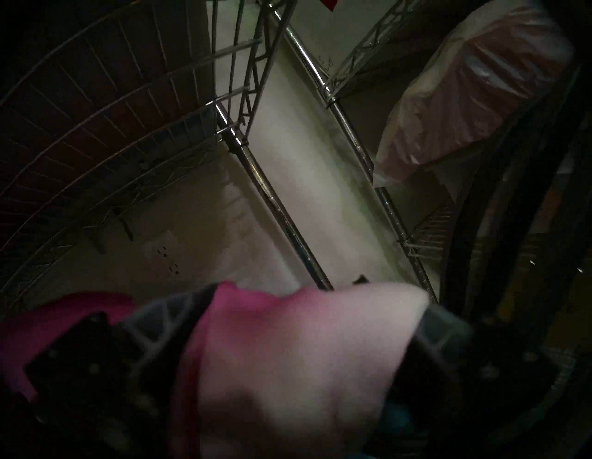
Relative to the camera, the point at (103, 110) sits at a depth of 0.142 m.
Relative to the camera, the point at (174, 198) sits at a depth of 0.442 m.
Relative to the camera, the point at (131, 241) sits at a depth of 0.400 m.
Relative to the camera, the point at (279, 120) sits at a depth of 0.517 m.
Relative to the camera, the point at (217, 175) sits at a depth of 0.471 m.
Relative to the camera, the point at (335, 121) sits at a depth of 0.560 m.
